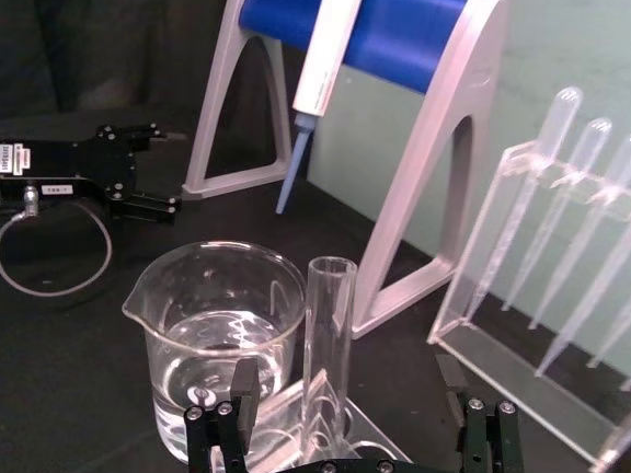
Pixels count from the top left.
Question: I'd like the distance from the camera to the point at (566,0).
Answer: About 58.6 centimetres from the camera.

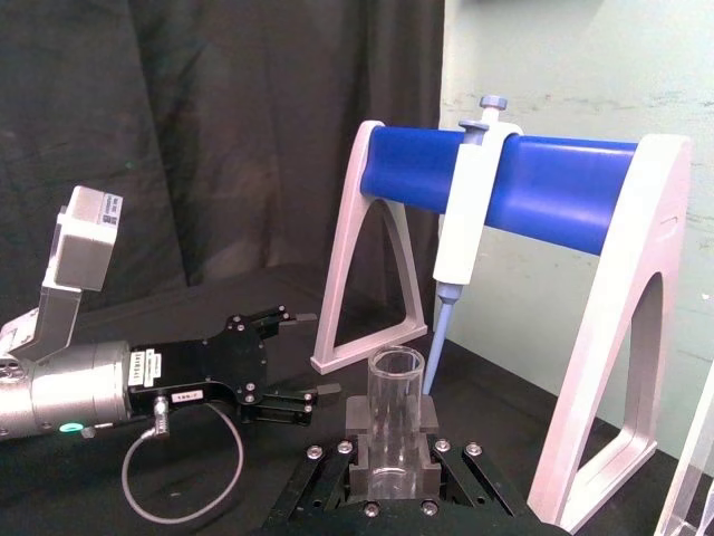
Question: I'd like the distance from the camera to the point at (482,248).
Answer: About 88.3 centimetres from the camera.

